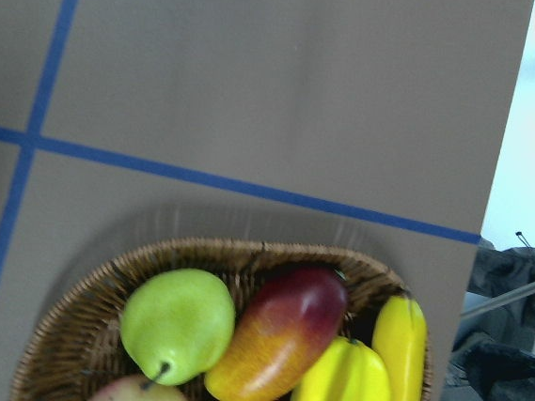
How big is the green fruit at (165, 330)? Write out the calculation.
Real span ≈ 7.7 cm
Edge pixels: (127, 352), (230, 296)
Apparent span = √((230 − 127)² + (352 − 296)²) = 117 px
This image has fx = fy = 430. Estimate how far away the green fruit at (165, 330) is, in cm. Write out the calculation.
Distance = focal length × real span / apparent span = 430 × 7.7 / 117 = 28.3 cm
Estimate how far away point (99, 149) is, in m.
0.319
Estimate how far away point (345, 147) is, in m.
0.372
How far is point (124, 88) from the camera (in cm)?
32.2
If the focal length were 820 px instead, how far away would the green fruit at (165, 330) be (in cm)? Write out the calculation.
Distance = focal length × real span / apparent span = 820 × 7.7 / 117 = 54.0 cm
